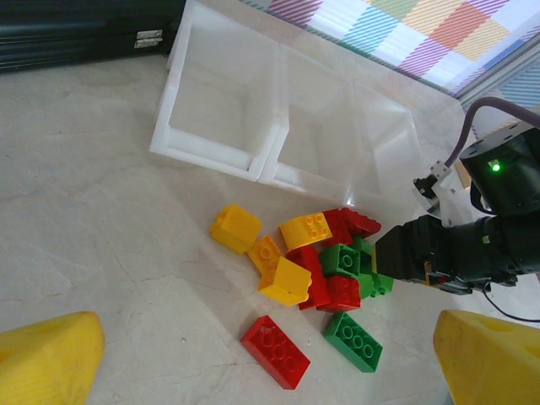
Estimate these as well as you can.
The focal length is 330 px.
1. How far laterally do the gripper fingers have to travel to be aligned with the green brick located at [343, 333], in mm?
84mm to the right
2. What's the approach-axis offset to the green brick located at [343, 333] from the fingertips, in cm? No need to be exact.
19cm
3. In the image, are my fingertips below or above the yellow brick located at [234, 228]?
below
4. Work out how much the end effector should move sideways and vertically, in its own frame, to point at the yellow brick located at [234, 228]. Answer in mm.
30mm to the left; 95mm down
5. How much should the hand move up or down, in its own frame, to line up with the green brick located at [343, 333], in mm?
208mm down
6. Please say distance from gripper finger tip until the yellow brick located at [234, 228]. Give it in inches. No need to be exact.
9in
